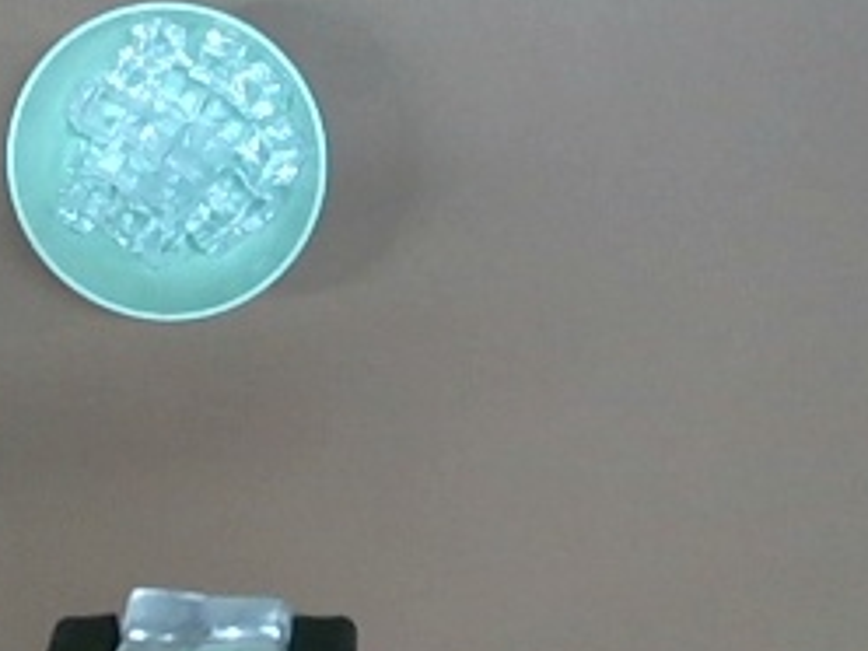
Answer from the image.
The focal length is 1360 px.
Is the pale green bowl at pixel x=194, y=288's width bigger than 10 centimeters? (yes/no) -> Yes.
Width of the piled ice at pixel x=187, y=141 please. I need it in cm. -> 10.2 centimeters
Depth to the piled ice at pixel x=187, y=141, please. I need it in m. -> 0.592 meters from the camera.
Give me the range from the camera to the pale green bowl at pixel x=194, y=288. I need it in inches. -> About 23.3 inches from the camera.
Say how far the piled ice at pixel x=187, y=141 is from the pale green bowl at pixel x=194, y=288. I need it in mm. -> Just about 64 millimeters.
